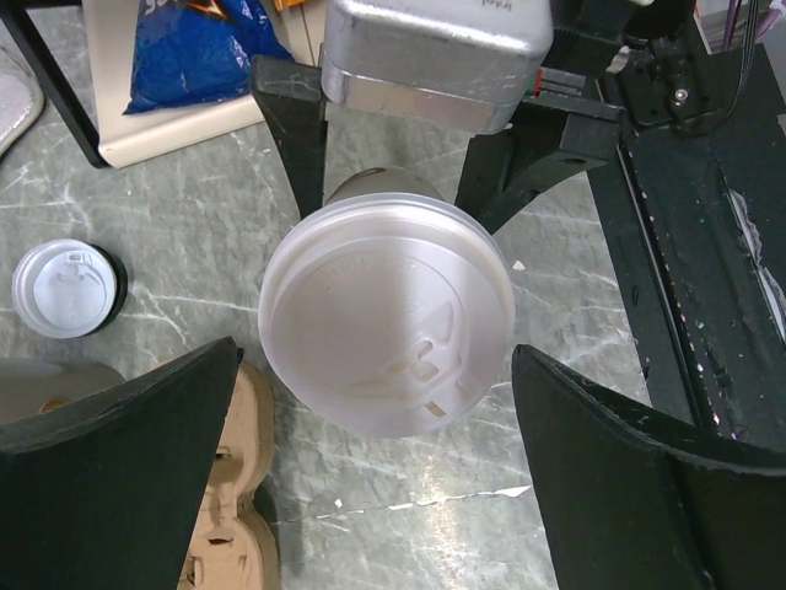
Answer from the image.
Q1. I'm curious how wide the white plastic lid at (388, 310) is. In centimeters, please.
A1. 8.5 centimeters

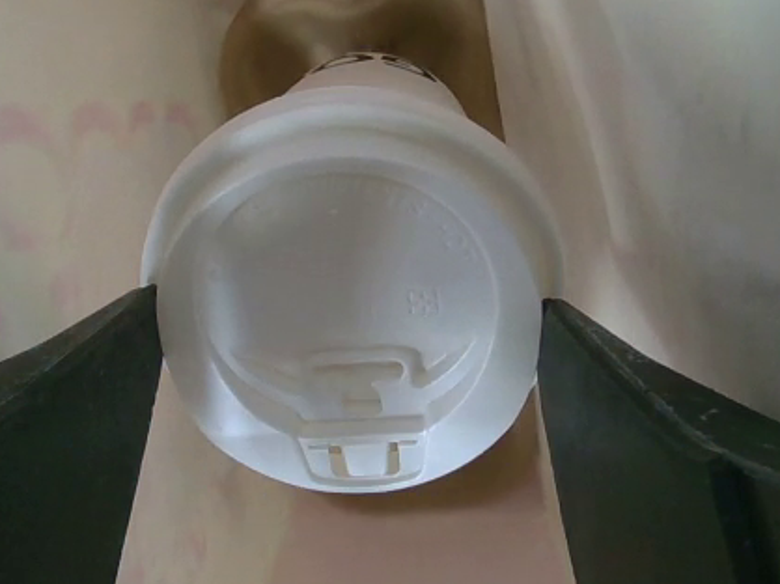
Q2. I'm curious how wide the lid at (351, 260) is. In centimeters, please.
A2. 7.6 centimeters

